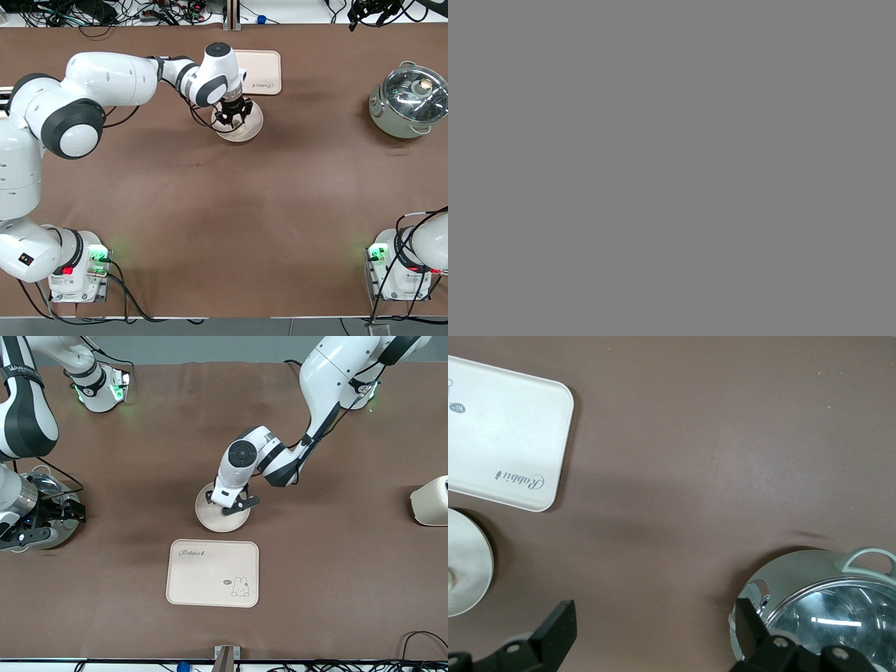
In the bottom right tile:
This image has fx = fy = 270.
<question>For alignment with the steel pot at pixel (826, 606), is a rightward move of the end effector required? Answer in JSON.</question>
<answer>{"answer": true}</answer>
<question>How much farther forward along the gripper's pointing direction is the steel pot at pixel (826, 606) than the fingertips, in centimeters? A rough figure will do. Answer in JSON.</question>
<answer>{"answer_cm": 23}</answer>
